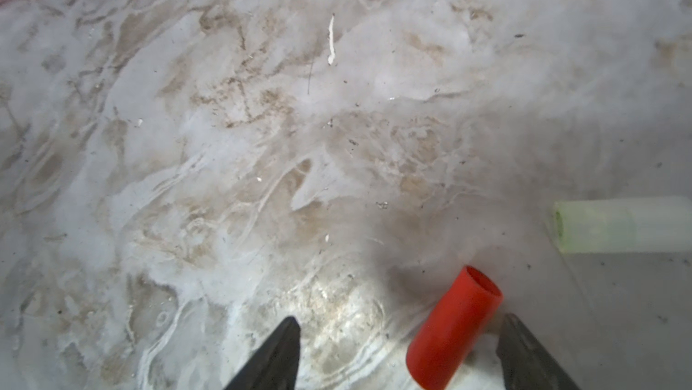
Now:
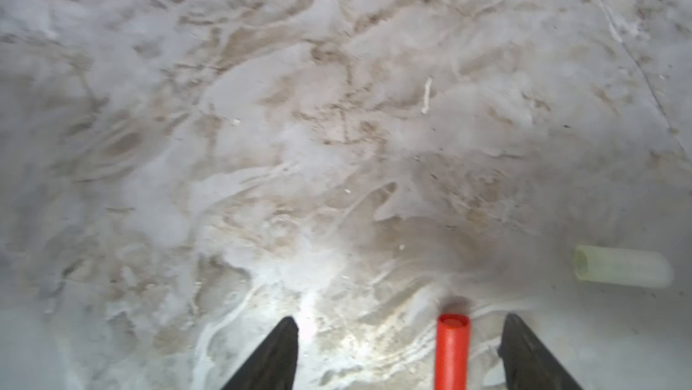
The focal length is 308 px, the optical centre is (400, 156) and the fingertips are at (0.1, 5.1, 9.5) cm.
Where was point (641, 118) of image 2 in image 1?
out of view
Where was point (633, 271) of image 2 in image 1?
[640, 230]
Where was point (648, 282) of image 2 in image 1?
[668, 244]
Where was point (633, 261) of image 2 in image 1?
[639, 215]
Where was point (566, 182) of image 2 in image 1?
[528, 115]
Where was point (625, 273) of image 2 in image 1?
[628, 235]
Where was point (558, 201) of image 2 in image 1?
[519, 144]
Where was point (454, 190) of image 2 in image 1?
[380, 155]
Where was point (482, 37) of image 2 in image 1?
out of view
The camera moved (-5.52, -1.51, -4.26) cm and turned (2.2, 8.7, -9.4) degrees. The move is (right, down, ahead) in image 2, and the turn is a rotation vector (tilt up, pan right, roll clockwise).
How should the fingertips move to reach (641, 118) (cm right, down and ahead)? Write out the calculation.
Match in image 1: out of view, so can't triangulate
Depth by eye ≈ 15.6 cm
Right of the camera = (x − centre x) × depth ÷ focal length = (641 − 400) × 15.6 ÷ 308 = 12.2 cm
Down from the camera = (y − centre y) × depth ÷ focal length = (118 − 156) × 15.6 ÷ 308 = -1.9 cm
From the fingertips = (right, down, depth) − fingertips = (12.2, -1.9, 15.6) − (0.1, 5.1, 9.5) = (12.1, -7.0, 6.1) cm
Between the fingers? no
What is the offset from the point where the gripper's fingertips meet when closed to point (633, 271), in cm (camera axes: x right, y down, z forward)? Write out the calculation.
Match in image 1: (640, 230)
Lens distortion: small
With the camera's turn undone = (640, 230) rotated by (-2.2, -8.7, 9.4) degrees = (560, 267)
Parallax in x = 560 − 633 = -73 px
Pixels from centre = 560 − 400 = 160 px
Depth = (focal length × move right − pixels from centre × move ahead) ÷ parallax = (308 × (-5.52) − 160 × (-4.26)) ÷ (-73) = (-1700.16 − (-681.6)) ÷ (-73) = -1018.56 ÷ (-73) = 14.0 cm
Right of the camera ≈ 10.6 cm
Down from the camera ≈ 4.9 cm
From the fingertips = (right, down, depth) − fingertips = (10.6, 4.9, 14.0) − (0.1, 5.1, 9.5) = (10.5, -0.2, 4.5) cm
Between the fingers? no
